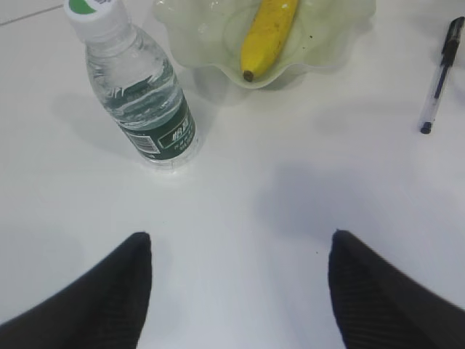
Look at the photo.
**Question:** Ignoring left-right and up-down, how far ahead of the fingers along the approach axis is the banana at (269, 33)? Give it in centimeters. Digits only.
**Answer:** 28.1

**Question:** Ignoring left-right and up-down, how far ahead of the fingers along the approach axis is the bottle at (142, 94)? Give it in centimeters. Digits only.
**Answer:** 14.5

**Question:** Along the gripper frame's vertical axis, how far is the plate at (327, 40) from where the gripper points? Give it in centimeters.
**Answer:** up by 5.7

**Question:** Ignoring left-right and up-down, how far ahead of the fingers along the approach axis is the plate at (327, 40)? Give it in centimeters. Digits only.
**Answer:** 30.2

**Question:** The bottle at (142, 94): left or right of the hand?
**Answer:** left

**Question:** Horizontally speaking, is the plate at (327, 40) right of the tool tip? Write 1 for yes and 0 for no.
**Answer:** 1

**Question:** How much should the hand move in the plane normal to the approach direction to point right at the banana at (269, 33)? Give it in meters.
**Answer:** right by 0.032, then up by 0.065

